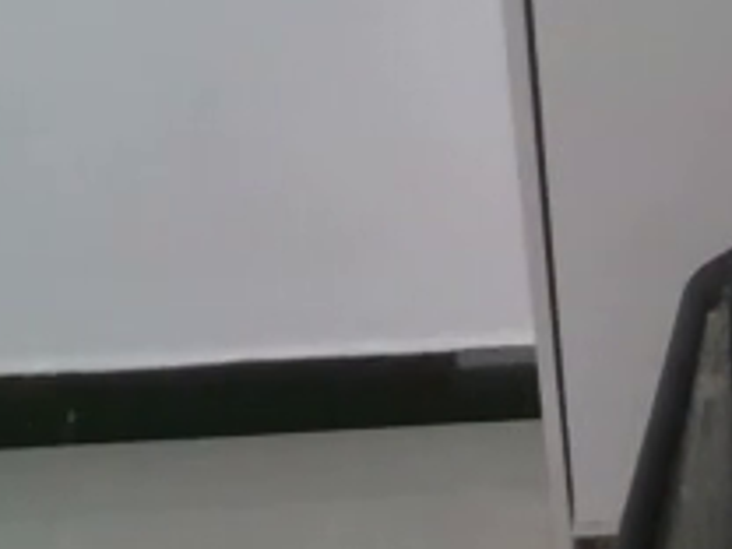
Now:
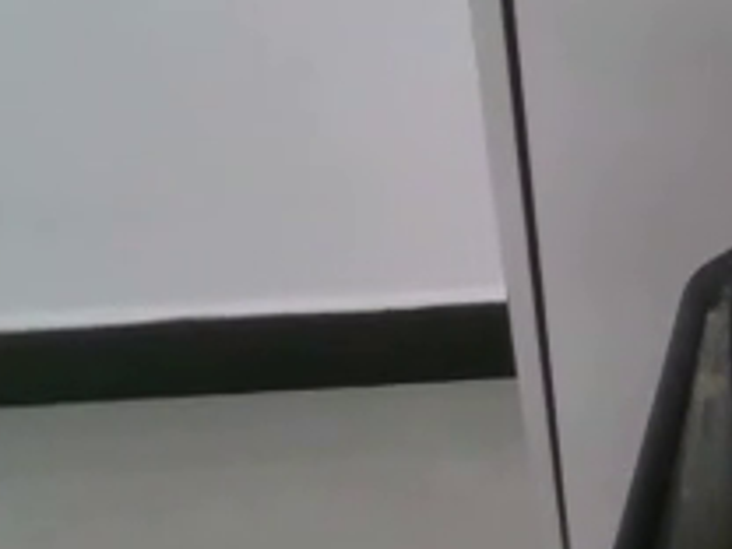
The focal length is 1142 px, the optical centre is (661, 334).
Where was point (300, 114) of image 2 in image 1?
[357, 181]
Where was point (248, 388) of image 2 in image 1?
[298, 425]
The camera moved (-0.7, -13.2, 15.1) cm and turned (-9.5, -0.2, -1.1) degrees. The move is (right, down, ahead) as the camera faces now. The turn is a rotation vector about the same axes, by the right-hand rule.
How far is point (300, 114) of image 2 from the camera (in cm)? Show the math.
Match in image 1: (357, 181)
Lens distortion: small
With the camera's turn undone = (357, 181) rotated by (9.5, 0.2, 1.1) degrees = (355, -24)
Shift in y = -24 - 114 = -138 px
Pixels from centre = -24 - 334 = -358 px
Depth = (focal length * move down - pixels from centre * move ahead) / shift = (1142 * (-13.2) - (-358) * 15.1) / (-138) = (-15074.4 - (-5405.8)) / (-138) = -9668.6 / (-138) = 70.1 cm
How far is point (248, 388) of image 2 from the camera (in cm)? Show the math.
Match in image 1: (298, 425)
Lens distortion: small
With the camera's turn undone = (298, 425) rotated by (9.5, 0.2, 1.1) degrees = (302, 228)
Shift in y = 228 - 388 = -160 px
Pixels from centre = 228 - 334 = -106 px
Depth = (focal length * move down - pixels from centre * move ahead) / shift = (1142 * (-13.2) - (-106) * 15.1) / (-160) = (-15074.4 - (-1600.6)) / (-160) = -13473.8 / (-160) = 84.2 cm
